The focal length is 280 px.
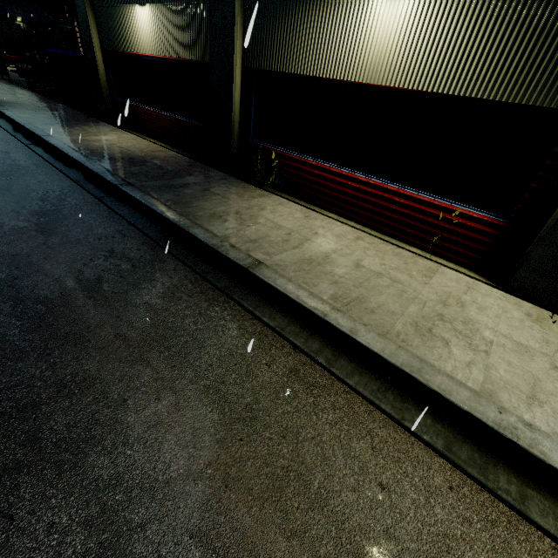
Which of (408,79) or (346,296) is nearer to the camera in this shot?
(346,296)

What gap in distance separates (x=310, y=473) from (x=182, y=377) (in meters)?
1.47

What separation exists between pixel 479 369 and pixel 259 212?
453cm

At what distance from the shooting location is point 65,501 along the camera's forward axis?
1.92 meters

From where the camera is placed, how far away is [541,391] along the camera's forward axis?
292 cm

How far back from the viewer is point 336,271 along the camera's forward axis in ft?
14.3

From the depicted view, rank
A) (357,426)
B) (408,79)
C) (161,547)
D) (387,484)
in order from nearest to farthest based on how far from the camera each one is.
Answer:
1. (161,547)
2. (387,484)
3. (357,426)
4. (408,79)

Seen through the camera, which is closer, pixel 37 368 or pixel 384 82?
pixel 37 368

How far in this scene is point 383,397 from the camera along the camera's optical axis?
285cm

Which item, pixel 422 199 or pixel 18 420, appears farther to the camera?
pixel 422 199

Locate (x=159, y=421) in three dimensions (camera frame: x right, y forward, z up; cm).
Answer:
(-105, 244, -124)

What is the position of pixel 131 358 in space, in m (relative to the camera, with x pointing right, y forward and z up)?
(-1.54, 2.91, -0.83)

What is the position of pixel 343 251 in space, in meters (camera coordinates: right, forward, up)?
(1.13, 4.92, 0.48)

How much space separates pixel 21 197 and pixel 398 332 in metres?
7.33

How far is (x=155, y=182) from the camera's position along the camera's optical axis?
652 centimetres

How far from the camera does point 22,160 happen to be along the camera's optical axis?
7316 millimetres

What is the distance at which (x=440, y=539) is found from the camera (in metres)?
2.02

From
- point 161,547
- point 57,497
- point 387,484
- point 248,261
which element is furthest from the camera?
point 248,261

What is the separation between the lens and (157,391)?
2660 millimetres

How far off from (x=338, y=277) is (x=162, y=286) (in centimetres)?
256

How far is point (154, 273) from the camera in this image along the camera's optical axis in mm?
4141

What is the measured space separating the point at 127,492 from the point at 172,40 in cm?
1064

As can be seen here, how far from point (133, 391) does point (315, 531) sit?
6.23 ft
